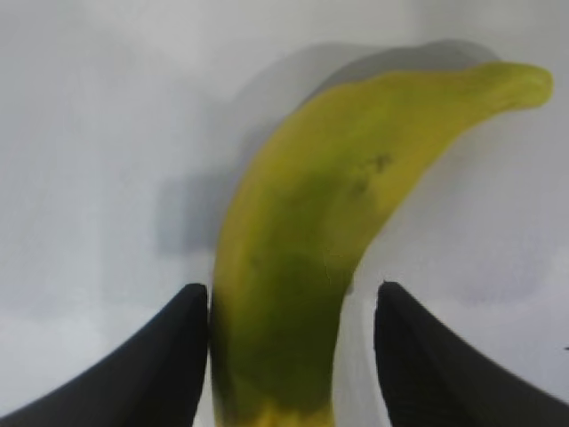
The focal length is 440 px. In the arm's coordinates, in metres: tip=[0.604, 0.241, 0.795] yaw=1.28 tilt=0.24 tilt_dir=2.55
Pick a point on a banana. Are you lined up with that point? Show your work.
Banana: pixel (321, 189)
Going straight down, the gripper lands at: (292, 314)
Error right in the picture ≈ 0.004 m
Error up in the picture ≈ 0.037 m
Picture right, in the arm's axes = (cos(yaw), sin(yaw)) = (cos(1.28), sin(1.28)) = (0.287, 0.958)
Picture up, in the arm's axes = (-sin(yaw), cos(yaw)) = (-0.958, 0.287)
Move = error right × picture right + error up × picture up = 0.004 × (0.287, 0.958) + 0.037 × (-0.958, 0.287) = (-0.034, 0.014) m
New position = tip + move = (0.604, 0.241) + (-0.034, 0.014) = (0.570, 0.255) m
Length of the move = √((-0.034)² + 0.014²) = 0.037 m
Lined up (within 0.02 m)? 0.037 ≥ 0.02, so no
